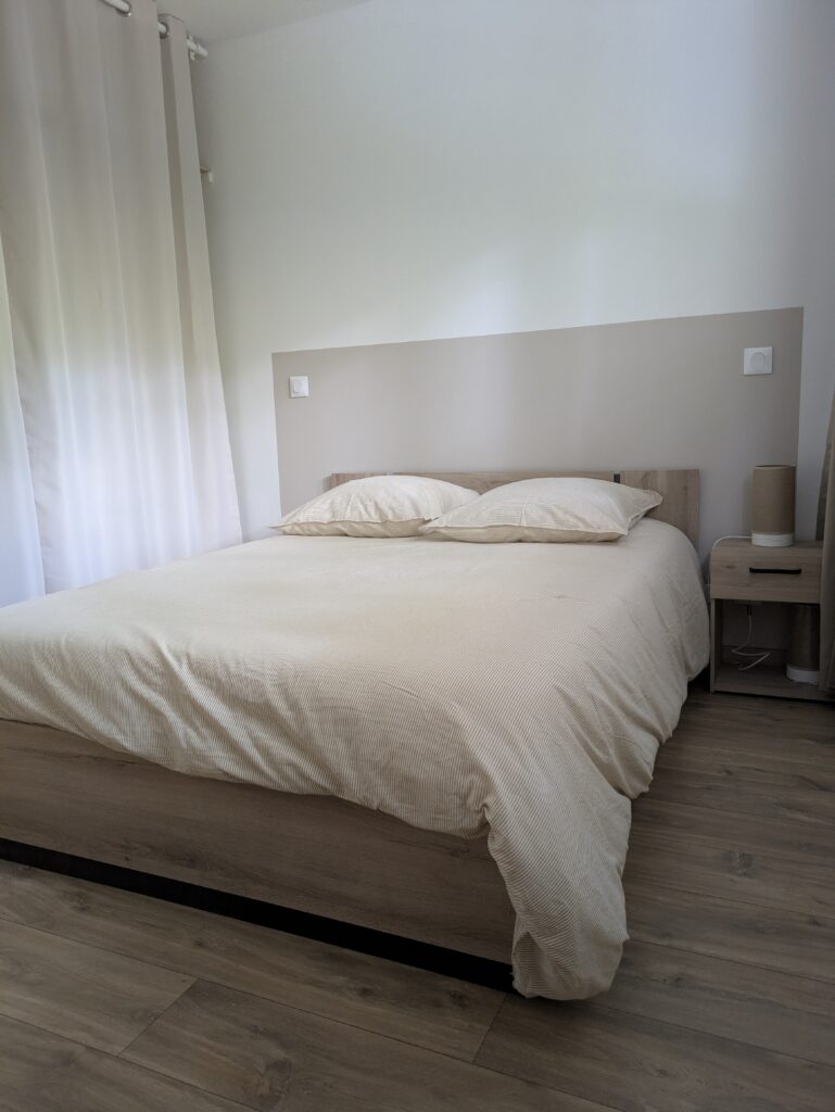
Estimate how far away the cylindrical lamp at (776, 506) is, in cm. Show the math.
Opposite edges: (774, 465), (772, 547)
True size ≈ 26.4 cm
Size in the image = √((774 − 772)² + (547 − 465)²) = 82 px
Focal length ≈ 800 px
Distance = focal length × true size / size in the image = 800 × 26.4 / 82 = 257.6 cm
